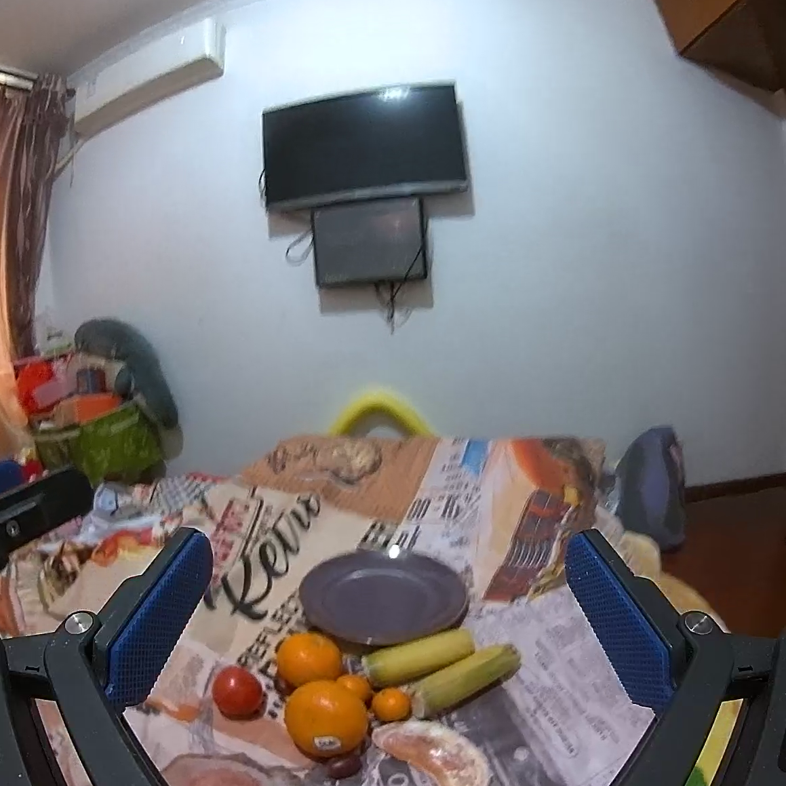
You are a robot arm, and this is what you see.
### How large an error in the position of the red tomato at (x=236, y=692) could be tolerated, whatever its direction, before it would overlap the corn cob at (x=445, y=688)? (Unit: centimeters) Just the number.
13.2

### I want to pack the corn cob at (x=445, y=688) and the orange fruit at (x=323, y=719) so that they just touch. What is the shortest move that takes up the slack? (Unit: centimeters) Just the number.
4.6

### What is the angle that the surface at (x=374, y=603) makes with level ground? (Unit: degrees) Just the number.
9

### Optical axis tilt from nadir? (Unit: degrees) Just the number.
75

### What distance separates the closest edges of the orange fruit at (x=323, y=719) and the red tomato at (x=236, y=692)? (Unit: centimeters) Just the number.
4.8

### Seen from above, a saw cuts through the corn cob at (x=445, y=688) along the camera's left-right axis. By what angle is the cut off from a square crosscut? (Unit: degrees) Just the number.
60

